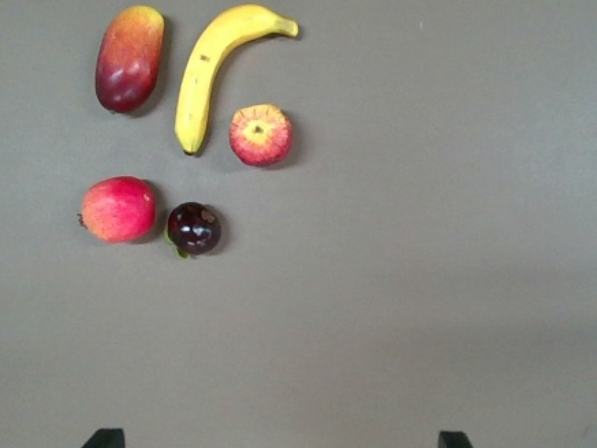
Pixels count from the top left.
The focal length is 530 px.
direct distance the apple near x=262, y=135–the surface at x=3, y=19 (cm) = 35.4
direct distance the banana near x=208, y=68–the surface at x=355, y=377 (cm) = 40.0
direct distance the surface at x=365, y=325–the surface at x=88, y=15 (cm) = 49.5
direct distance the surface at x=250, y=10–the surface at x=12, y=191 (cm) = 35.9
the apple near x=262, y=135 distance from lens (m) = 0.574
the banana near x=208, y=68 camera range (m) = 0.603
